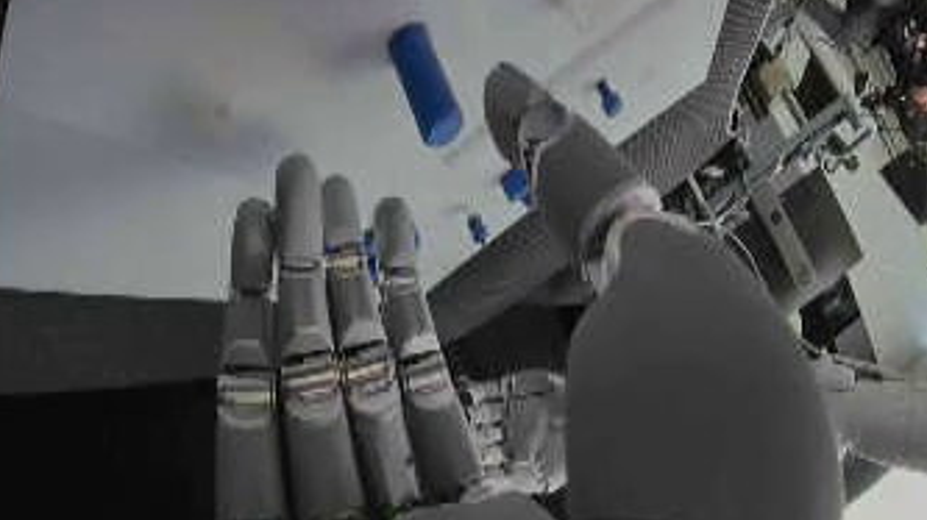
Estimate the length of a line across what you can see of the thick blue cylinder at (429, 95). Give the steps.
True span: about 4.1 cm
Opposite edges: (403, 25), (448, 142)
Span in pixels = sqrt((448 - 403)^2 + (142 - 25)^2) = 125 px
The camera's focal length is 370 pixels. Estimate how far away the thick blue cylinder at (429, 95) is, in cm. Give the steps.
Distance = focal length * true span / span in pixels = 370 * 4.1 / 125 = 12.1 cm
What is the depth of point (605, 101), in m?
0.226
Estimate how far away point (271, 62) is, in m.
0.108
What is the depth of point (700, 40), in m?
0.252
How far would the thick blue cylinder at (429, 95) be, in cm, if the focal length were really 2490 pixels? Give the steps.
Distance = focal length * true span / span in pixels = 2490 * 4.1 / 125 = 81.7 cm
